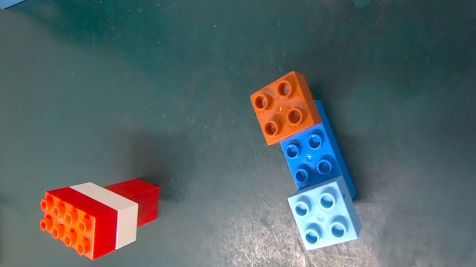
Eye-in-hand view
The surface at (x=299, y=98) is 1.5 inches above the work surface.
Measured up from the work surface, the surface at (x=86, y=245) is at 3.1 inches.
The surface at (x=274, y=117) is 1.5 inches above the work surface.
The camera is 8.0 inches above the work surface.
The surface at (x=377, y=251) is 0.0 inches above the work surface.
